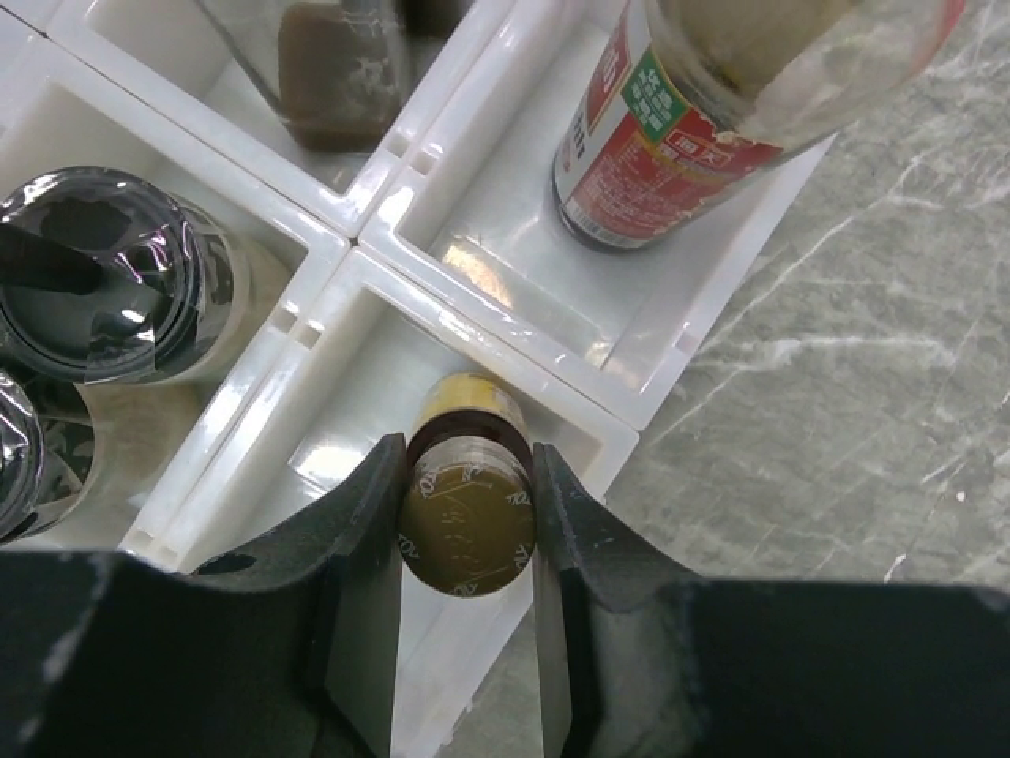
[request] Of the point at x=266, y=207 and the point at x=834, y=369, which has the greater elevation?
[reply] point at x=266, y=207
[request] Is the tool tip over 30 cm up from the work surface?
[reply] no
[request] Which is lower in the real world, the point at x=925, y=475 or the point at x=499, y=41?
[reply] point at x=925, y=475
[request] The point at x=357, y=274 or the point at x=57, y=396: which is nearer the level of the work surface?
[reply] point at x=357, y=274
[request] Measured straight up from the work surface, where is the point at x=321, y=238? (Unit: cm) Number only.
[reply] 7.9
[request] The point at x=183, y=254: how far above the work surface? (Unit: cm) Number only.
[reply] 11.2
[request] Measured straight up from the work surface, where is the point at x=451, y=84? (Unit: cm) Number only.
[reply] 7.9
